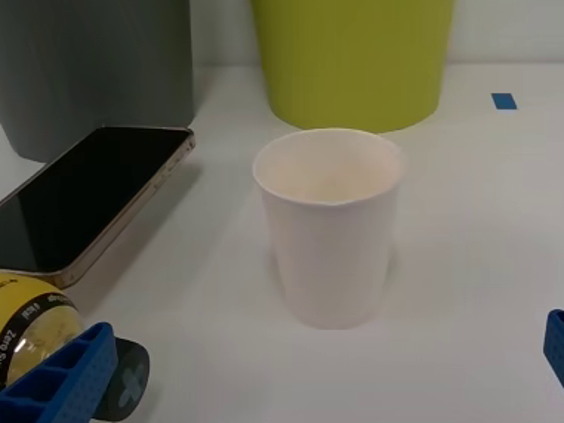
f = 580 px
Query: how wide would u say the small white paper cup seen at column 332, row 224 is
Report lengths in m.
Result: I'd say 0.058 m.
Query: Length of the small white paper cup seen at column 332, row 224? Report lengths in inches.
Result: I'd put the small white paper cup seen at column 332, row 224 at 3.9 in.
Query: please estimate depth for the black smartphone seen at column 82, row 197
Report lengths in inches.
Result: Around 12.9 in.
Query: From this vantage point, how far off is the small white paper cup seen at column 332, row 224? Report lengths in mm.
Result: 245 mm or so.
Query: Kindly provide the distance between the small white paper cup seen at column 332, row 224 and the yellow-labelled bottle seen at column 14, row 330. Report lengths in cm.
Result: I get 12.7 cm.
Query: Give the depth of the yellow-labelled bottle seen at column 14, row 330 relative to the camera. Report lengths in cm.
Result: That's 21.3 cm.
